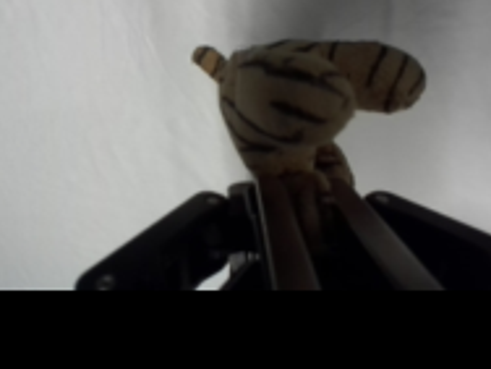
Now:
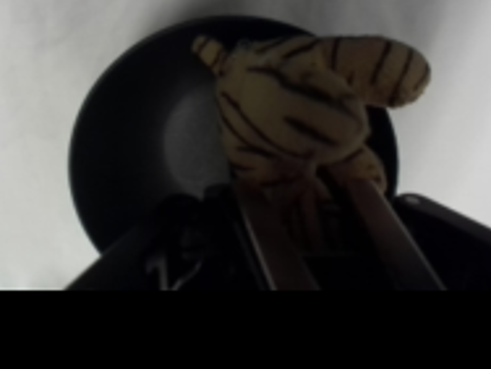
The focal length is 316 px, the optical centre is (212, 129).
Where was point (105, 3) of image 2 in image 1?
out of view
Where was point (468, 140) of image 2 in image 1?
out of view
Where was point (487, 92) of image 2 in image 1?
out of view
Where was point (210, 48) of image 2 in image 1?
moved
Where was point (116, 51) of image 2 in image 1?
out of view
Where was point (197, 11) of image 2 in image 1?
out of view
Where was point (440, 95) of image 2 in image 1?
out of view
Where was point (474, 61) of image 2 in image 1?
out of view
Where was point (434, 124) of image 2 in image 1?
out of view
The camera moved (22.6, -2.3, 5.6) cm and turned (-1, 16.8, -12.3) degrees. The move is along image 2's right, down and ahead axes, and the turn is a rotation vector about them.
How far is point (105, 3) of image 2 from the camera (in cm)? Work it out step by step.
Match in image 1: out of view, so can't triangulate
Depth by eye ≈ 19.8 cm
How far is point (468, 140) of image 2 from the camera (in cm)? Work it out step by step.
Match in image 1: out of view, so can't triangulate
Depth by eye ≈ 21.5 cm
